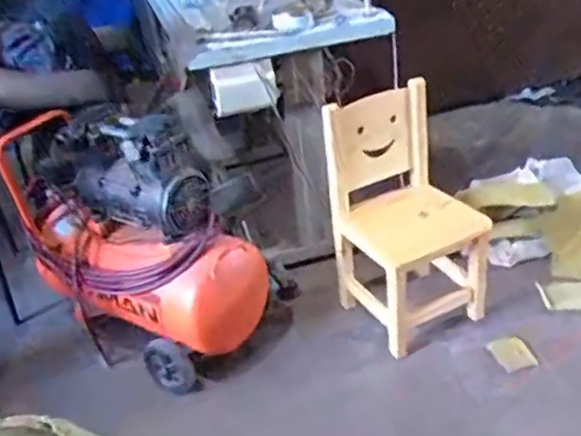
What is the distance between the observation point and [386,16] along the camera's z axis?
1.783 meters

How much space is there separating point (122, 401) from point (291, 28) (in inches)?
44.21

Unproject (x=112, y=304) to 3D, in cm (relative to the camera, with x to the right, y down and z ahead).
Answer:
(-45.1, 21.9, 165.8)

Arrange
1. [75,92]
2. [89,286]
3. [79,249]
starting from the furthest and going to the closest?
1. [75,92]
2. [79,249]
3. [89,286]

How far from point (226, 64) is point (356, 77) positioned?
0.407 m

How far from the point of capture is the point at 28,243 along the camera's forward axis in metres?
1.798

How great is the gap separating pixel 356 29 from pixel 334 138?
1.158 ft

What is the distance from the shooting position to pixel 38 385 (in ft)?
5.917

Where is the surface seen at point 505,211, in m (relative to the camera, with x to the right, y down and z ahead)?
(0.711, -0.020, 2.143)

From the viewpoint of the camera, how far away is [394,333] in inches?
63.94

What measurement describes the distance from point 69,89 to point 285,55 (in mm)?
762

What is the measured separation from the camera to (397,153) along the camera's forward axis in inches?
68.94

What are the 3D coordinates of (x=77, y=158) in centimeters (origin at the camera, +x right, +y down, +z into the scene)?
(-52.3, -14.5, 160.9)

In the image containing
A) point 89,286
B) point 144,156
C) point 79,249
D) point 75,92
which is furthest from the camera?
point 75,92

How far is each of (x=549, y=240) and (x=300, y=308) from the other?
830mm

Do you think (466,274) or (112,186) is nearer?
(112,186)

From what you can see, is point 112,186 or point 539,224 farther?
point 539,224

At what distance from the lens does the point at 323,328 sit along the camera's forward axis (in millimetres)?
1832

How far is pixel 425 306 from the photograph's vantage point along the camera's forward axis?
5.535ft

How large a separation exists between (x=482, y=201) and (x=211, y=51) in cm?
101.6

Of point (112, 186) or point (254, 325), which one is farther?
point (254, 325)

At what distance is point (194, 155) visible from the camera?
1545 millimetres

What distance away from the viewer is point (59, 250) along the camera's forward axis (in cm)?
183.0
